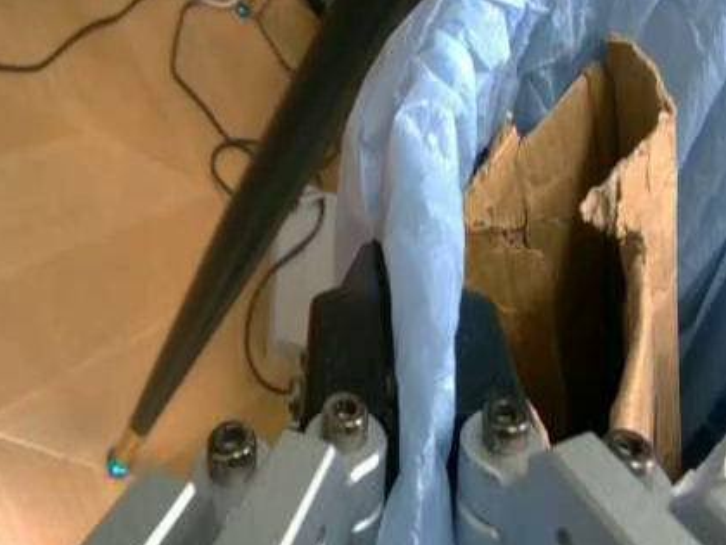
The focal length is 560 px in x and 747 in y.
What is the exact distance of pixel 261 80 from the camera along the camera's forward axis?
3.722ft

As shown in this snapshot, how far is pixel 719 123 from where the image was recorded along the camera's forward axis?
0.163 metres

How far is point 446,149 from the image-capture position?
10.4 centimetres

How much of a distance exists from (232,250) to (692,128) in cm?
37.4

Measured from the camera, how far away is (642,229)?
12.8 cm

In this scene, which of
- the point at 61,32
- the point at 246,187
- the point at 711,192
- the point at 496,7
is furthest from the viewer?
the point at 61,32

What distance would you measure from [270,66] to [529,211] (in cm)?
108.8

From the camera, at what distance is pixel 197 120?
1014 millimetres

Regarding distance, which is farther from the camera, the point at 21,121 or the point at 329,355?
the point at 21,121

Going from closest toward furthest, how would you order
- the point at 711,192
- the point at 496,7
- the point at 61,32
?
the point at 496,7, the point at 711,192, the point at 61,32

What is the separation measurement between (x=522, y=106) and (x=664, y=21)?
3.9 centimetres

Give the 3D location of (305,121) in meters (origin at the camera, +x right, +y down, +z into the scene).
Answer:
(-0.041, -0.080, 0.398)

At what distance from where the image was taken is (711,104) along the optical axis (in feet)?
0.518

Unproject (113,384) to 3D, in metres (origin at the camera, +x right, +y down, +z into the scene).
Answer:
(-0.344, 0.116, 0.759)

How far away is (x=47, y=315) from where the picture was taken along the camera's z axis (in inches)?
29.61

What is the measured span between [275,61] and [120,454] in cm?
70.9

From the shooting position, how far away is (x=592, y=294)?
0.147 meters

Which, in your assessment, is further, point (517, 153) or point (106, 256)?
point (106, 256)

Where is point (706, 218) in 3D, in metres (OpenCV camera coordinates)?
(0.106, -0.012, 0.174)

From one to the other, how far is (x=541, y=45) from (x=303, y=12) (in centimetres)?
121.9

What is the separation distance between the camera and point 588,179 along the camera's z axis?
0.146 metres
